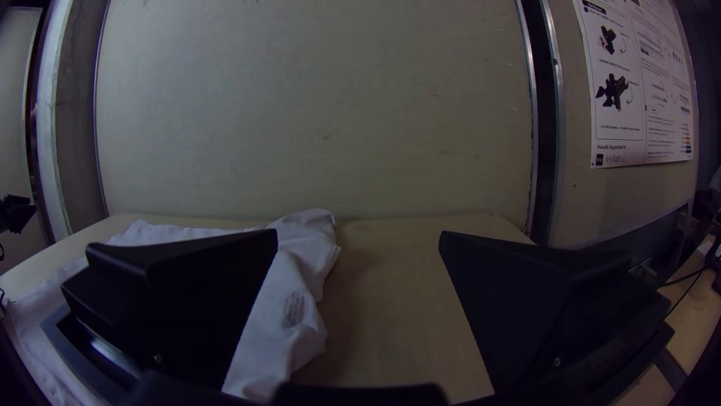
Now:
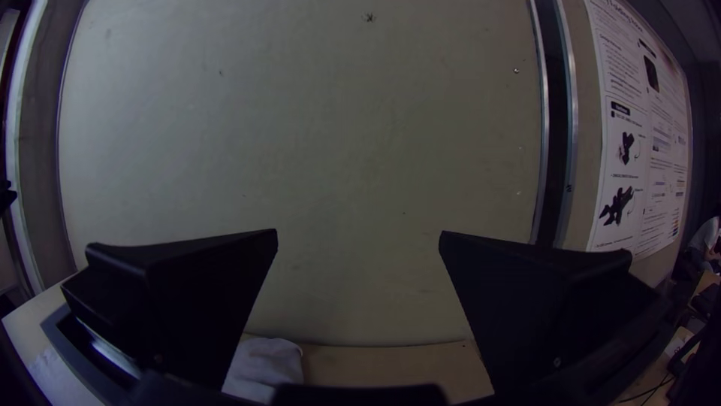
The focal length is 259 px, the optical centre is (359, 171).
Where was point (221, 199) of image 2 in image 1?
[261, 91]
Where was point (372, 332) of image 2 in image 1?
[402, 202]
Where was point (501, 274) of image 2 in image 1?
on the gripper
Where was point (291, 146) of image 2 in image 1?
[318, 39]
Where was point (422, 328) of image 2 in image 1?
[448, 196]
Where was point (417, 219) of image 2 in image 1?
[425, 83]
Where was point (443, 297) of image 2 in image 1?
[462, 159]
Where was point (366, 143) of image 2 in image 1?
[376, 29]
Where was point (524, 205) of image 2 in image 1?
[517, 75]
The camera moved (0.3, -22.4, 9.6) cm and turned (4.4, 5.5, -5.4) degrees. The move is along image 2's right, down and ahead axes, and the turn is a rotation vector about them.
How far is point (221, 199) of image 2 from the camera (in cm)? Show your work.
Match in image 1: (261, 91)
Lens distortion: too large to triangulate
Estimated depth ≈ 45.2 cm
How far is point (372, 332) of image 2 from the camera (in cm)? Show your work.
Match in image 1: (402, 202)
Lens distortion: too large to triangulate
Estimated depth ≈ 47.3 cm
